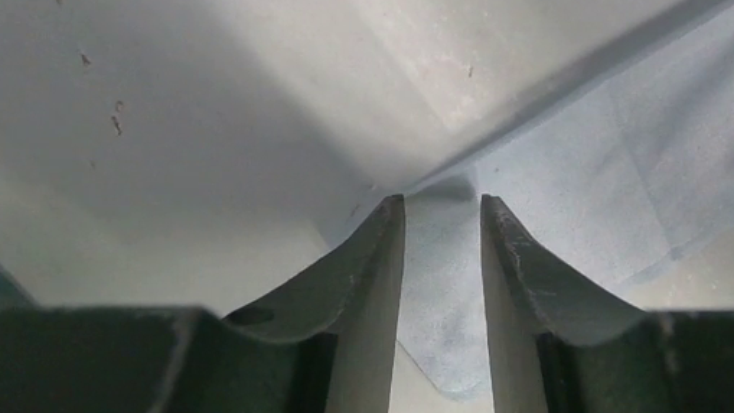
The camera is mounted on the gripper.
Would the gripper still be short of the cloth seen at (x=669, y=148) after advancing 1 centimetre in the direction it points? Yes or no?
yes
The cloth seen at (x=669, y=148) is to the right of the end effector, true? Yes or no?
yes
